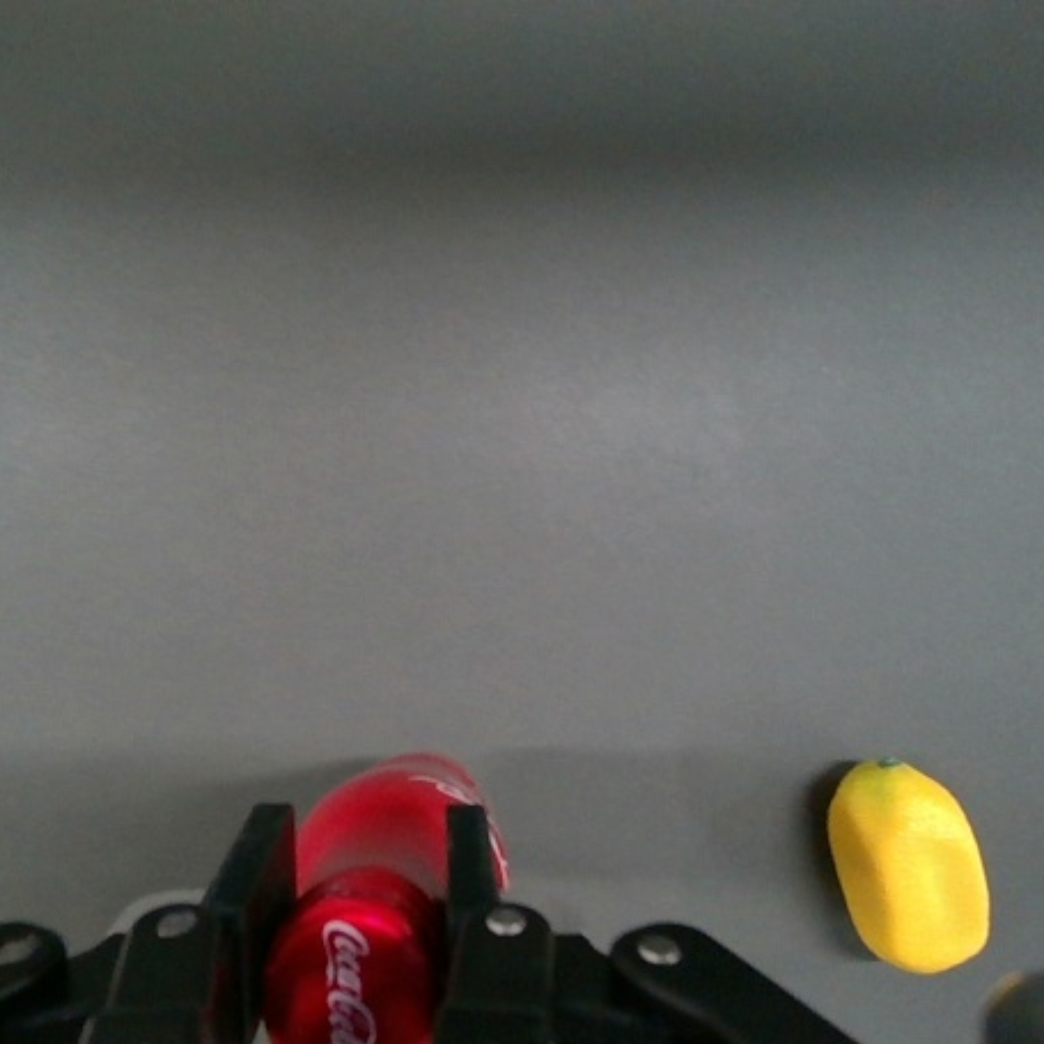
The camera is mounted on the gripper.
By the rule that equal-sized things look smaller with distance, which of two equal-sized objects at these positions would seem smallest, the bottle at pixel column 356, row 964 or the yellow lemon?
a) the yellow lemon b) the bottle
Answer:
a
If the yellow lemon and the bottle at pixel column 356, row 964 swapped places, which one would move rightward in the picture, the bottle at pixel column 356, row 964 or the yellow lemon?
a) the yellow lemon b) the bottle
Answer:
b
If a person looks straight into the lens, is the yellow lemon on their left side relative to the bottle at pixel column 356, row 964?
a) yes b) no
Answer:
a
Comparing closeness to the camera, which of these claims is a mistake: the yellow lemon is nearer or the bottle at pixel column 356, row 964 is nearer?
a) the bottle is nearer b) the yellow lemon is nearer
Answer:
b
